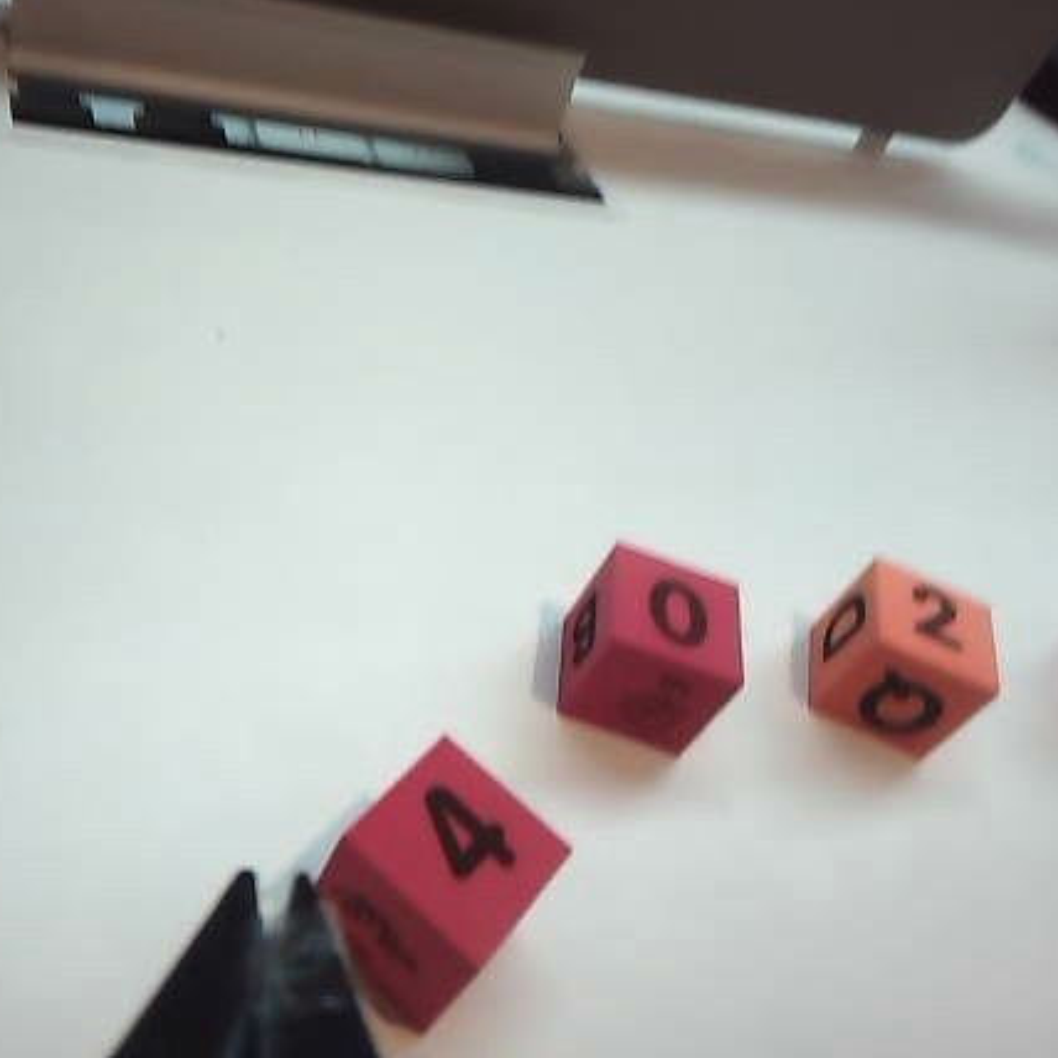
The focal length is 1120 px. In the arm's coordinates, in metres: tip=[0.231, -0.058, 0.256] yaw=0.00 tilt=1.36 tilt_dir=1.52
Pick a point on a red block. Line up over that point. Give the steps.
Red block: pixel (433, 878)
Spot straight below the gripper: below the image
Gap right in the image: about 0.070 m
Gap up in the image: about 0.113 m
Image right, in the arm's axes = (cos(yaw), sin(yaw)) = (cos(0.00), sin(0.00)) = (1.000, 0.000)
Image up, in the arm's axes = (-sin(yaw), cos(yaw)) = (0.000, 1.000)
Move = gap right * image right + gap up * image up = 0.070 * (1.000, 0.000) + 0.113 * (0.000, 1.000) = (0.070, 0.113) m
Goal = tip + move = (0.231, -0.058) + (0.070, 0.113) = (0.301, 0.055) m
Distance to move = sqrt(0.070^2 + 0.113^2) = 0.133 m
Lined up before the move (within 0.02 m)? 0.133 >= 0.02, so no
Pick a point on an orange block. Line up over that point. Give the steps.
Orange block: pixel (905, 648)
Spot straight below the gripper: below the image
Gap right in the image: about 0.263 m
Gap up in the image: about 0.239 m
Image right, in the arm's axes = (cos(yaw), sin(yaw)) = (cos(0.00), sin(0.00)) = (1.000, 0.000)
Image up, in the arm's axes = (-sin(yaw), cos(yaw)) = (0.000, 1.000)
Move = gap right * image right + gap up * image up = 0.263 * (1.000, 0.000) + 0.239 * (0.000, 1.000) = (0.263, 0.239) m
Goal = tip + move = (0.231, -0.058) + (0.263, 0.239) = (0.494, 0.181) m
Distance to move = sqrt(0.263^2 + 0.239^2) = 0.355 m
Lined up before the move (within 0.02 m)? 0.355 >= 0.02, so no
